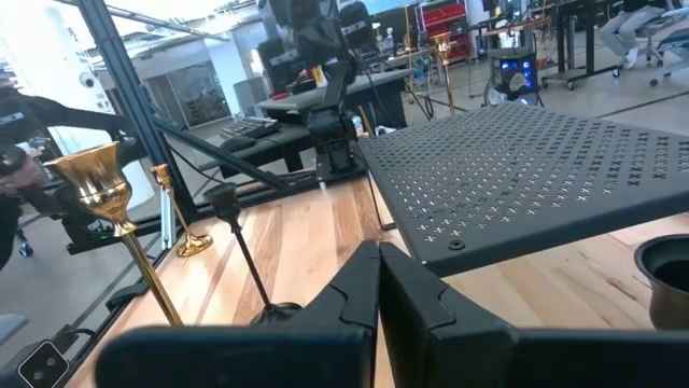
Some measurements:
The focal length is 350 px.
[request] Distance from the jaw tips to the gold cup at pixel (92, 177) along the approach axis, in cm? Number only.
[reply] 6.1
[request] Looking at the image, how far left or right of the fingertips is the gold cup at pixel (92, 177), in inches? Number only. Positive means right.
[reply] -5.2
